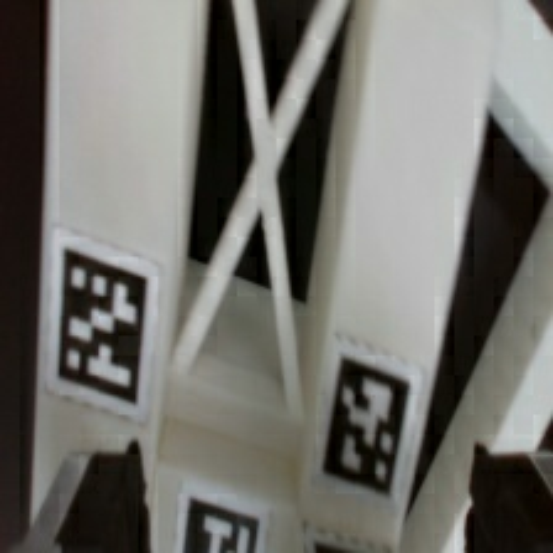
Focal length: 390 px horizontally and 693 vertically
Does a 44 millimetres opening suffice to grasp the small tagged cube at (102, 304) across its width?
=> Yep.
